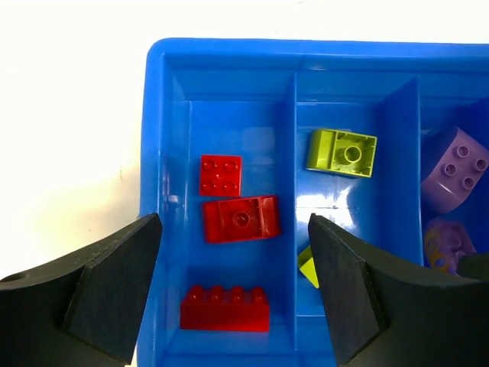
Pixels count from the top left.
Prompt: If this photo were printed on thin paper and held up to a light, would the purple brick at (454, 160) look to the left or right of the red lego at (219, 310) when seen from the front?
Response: right

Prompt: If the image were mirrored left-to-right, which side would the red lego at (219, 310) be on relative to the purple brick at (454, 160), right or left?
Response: right

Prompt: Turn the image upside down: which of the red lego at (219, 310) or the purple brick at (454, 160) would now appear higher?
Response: the red lego

